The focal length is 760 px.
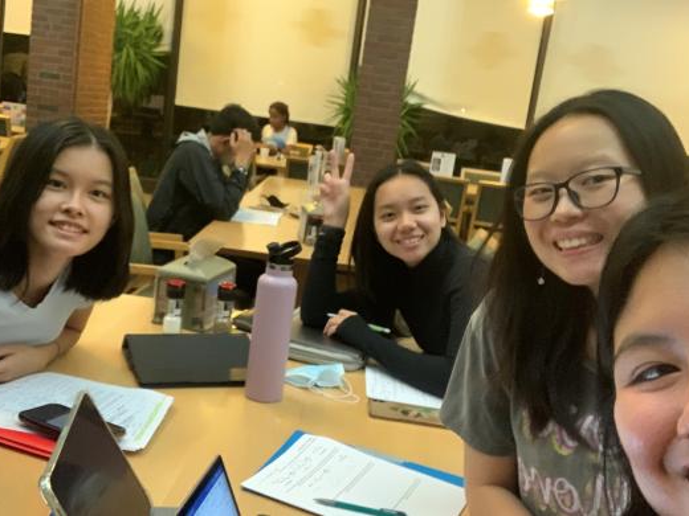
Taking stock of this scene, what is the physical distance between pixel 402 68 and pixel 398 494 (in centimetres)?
612

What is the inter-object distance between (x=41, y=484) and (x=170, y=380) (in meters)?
0.96

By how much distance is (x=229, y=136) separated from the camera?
4.11 metres

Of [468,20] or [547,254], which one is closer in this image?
[547,254]

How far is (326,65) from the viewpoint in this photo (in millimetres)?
8334

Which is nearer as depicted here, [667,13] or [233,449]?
[233,449]

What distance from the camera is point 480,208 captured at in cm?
642

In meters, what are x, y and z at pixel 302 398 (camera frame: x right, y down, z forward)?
(-0.10, 0.33, 1.75)

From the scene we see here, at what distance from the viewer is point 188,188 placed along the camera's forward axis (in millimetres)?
3806

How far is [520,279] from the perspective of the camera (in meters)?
1.32

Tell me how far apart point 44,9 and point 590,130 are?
668cm

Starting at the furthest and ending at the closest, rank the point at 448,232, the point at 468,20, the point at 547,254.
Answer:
the point at 468,20
the point at 448,232
the point at 547,254

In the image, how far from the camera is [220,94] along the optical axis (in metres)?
8.44

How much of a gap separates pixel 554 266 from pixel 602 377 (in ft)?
0.90

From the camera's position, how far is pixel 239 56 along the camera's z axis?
838cm

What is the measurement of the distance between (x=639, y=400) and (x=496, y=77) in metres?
7.85

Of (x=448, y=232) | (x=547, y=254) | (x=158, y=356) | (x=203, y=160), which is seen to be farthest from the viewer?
(x=203, y=160)

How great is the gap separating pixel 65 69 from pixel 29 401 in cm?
602

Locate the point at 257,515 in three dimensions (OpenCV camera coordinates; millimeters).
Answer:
(-142, 422, 1240)

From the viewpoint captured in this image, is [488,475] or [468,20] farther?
[468,20]

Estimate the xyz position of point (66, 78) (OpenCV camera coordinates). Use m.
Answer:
(-2.53, -1.64, 6.85)

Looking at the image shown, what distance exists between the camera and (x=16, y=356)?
1.64m

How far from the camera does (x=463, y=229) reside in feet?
22.8
